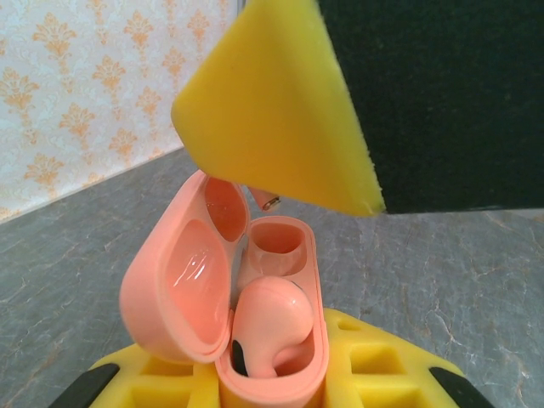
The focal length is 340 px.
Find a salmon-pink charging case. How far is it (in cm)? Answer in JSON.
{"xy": [185, 299], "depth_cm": 6.0}
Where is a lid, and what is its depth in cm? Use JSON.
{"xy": [205, 242], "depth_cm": 7.1}
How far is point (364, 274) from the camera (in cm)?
42.6
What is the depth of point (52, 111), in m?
0.504
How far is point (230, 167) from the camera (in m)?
0.060
